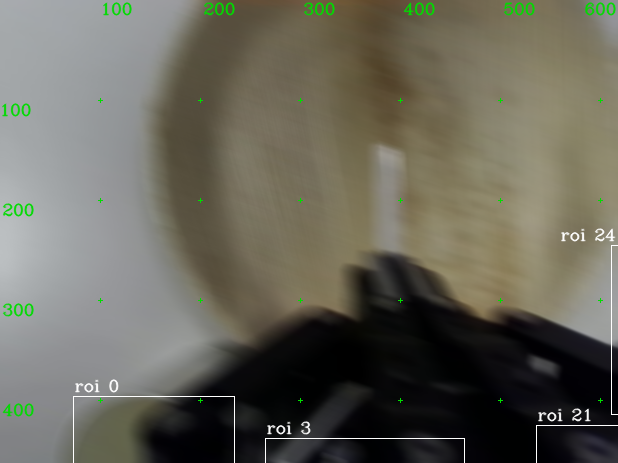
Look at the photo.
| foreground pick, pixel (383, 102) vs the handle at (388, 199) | the handle at (388, 199) |
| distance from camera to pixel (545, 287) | 9.2 inches |
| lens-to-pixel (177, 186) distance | 10.0 inches |
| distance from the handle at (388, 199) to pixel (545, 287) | 4.6 inches |
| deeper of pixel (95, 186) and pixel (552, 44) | pixel (95, 186) |
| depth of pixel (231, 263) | 10.4 inches |
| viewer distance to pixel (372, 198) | 10.2 inches |
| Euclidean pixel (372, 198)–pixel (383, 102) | 2.2 inches |
